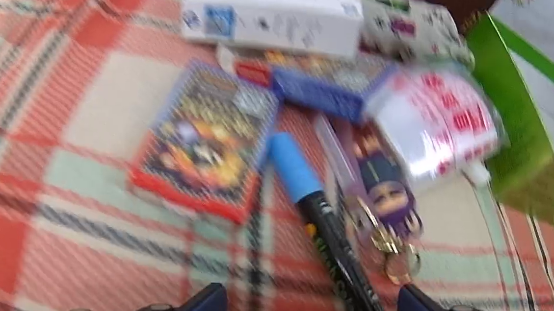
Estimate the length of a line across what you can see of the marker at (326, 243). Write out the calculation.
Real span ≈ 1.5 cm
Edges: (316, 249), (345, 235)
Span in pixels = sqrt((345 - 316)^2 + (249 - 235)^2) = 32 px
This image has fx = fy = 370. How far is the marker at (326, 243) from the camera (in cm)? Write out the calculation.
Depth = focal length * real span / span in pixels = 370 * 1.5 / 32 = 17.3 cm
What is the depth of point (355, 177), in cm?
20.5
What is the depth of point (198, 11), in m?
0.193
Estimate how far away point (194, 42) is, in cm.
21.8
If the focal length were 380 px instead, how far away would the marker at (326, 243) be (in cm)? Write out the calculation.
Depth = focal length * real span / span in pixels = 380 * 1.5 / 32 = 17.8 cm
